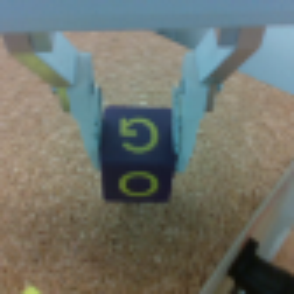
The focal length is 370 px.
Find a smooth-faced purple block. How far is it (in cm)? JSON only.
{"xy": [138, 159], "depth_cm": 17.6}
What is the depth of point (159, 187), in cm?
19.4
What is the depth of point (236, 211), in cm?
22.7
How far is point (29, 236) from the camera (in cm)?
22.0
